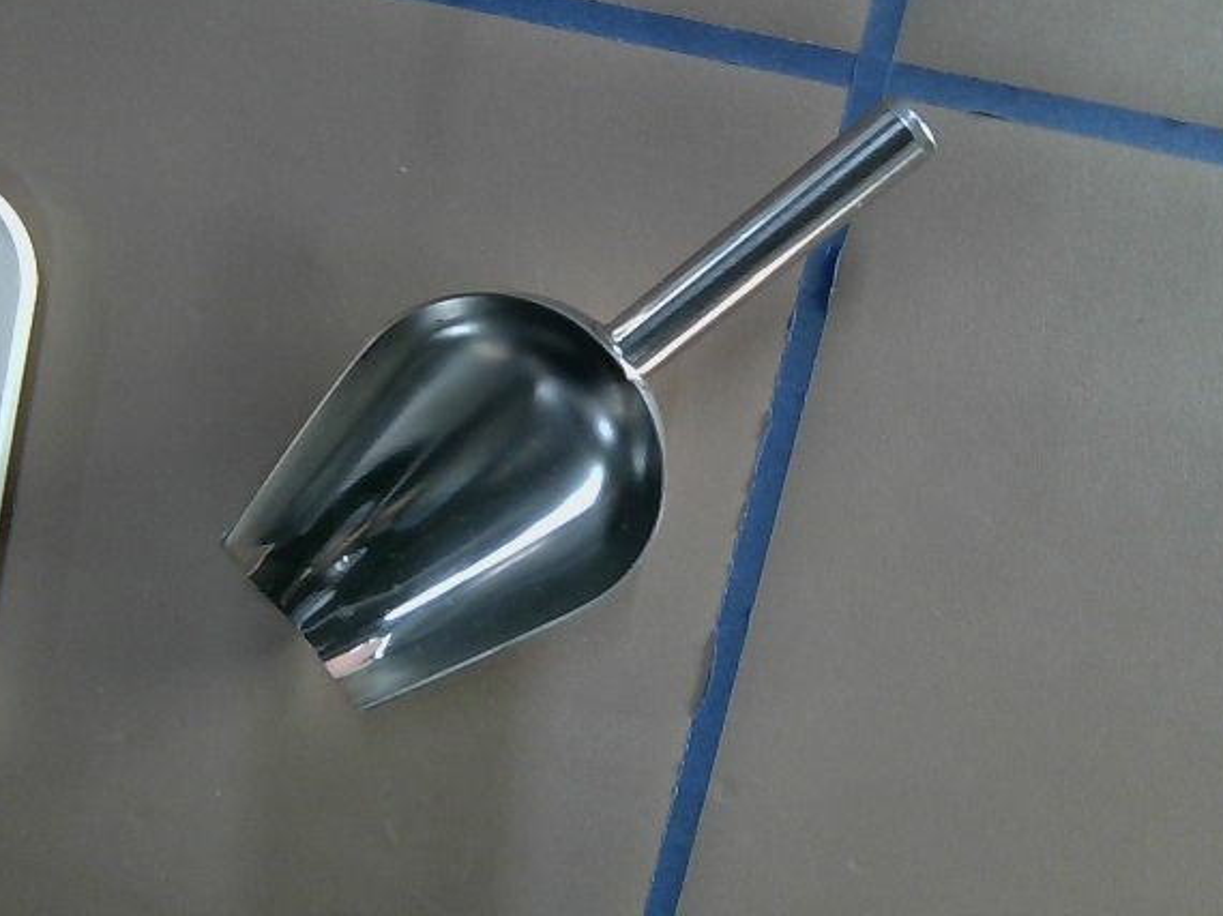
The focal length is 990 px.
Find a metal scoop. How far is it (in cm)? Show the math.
Pixel: (464, 496)
Edges: (300, 627), (908, 109)
Apparent span = √((908 − 300)² + (627 − 109)²) = 799 px
Actual span ≈ 23.8 cm
Distance from the camera = focal length × actual span ÷ apparent span = 990 × 23.8 ÷ 799 = 29.5 cm
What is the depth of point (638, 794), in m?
0.33
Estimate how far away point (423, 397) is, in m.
0.29
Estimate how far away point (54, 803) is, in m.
0.35
